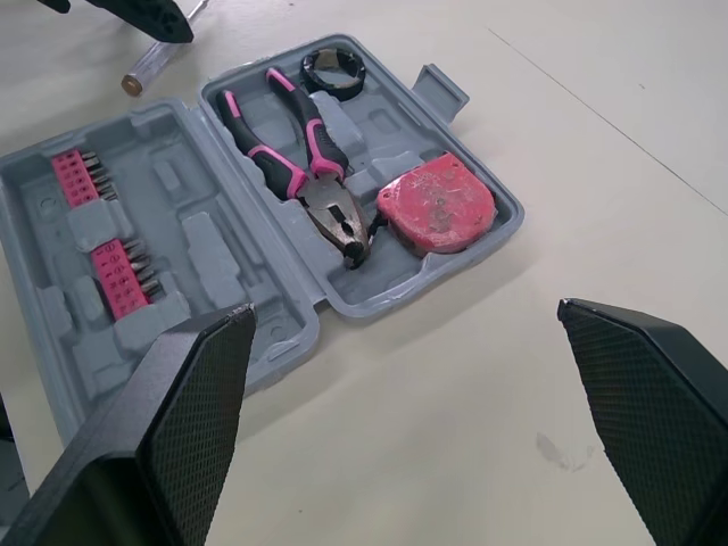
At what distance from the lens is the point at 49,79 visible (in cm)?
32.9

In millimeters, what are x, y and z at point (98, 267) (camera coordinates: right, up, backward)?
(-138, 3, -232)

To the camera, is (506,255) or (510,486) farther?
(506,255)

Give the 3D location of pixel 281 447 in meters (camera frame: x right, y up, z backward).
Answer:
(-0.039, -0.080, -0.207)

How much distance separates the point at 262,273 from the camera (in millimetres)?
236

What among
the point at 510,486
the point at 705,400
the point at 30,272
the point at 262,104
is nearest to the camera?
the point at 705,400

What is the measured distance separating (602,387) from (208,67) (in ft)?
1.143

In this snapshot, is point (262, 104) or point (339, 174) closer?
point (339, 174)

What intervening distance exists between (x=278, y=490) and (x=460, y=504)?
0.081 metres

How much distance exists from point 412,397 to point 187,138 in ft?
0.682

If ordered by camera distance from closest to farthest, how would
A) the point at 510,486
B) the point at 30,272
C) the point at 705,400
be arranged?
the point at 705,400
the point at 510,486
the point at 30,272

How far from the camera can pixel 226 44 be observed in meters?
0.351

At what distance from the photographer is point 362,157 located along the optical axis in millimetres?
277

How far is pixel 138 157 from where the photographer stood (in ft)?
0.916

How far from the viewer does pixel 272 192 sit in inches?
10.23

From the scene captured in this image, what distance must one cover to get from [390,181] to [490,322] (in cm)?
9.8

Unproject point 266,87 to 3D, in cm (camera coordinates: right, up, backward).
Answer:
(-6.9, 13.0, -31.2)

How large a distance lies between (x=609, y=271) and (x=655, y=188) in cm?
7.9

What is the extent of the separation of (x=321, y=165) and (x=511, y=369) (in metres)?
0.153

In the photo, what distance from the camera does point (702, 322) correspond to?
0.795ft

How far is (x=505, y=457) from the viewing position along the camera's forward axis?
20.7 centimetres

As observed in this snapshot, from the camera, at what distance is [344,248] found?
0.240m

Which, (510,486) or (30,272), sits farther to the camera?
(30,272)
